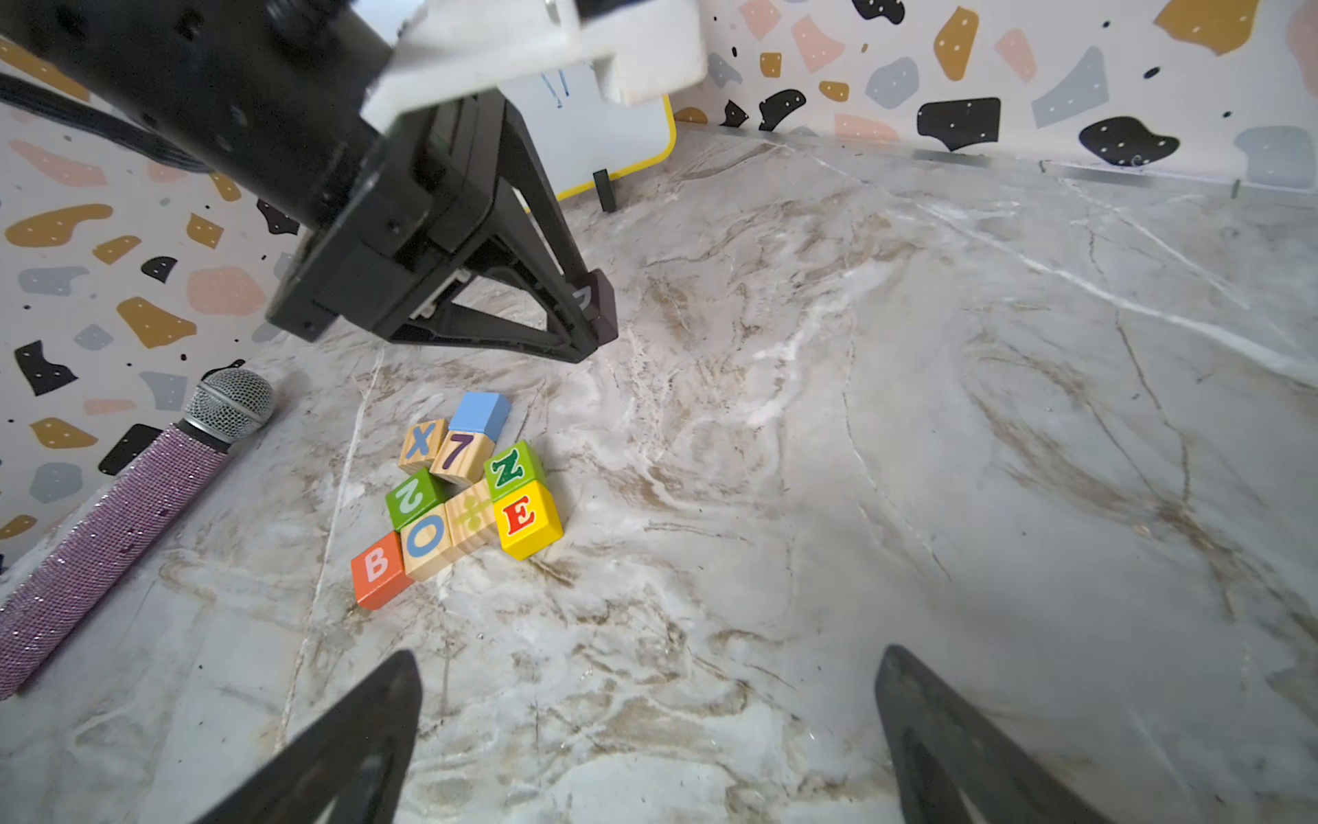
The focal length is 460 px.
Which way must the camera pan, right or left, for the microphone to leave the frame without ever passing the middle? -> right
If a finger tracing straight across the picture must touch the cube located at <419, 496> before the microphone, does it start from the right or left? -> right
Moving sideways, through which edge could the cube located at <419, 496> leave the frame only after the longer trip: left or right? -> right
